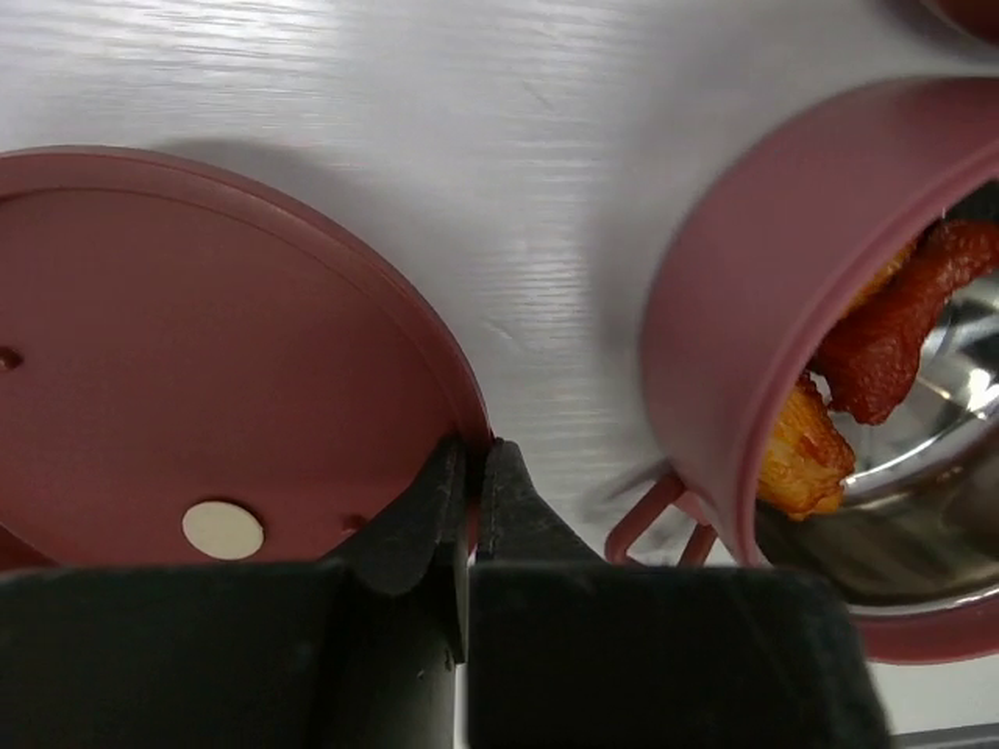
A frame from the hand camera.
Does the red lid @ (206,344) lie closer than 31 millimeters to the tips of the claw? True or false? false
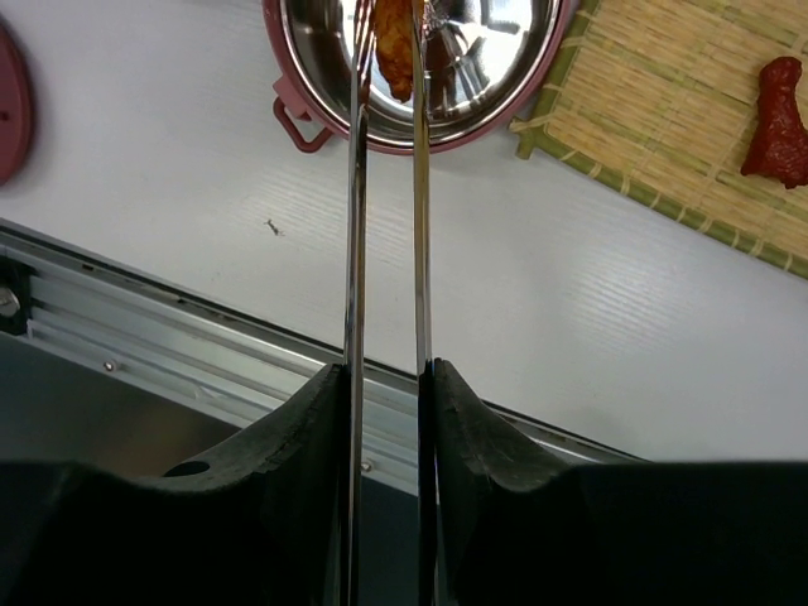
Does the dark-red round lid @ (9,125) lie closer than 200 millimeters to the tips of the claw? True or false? false
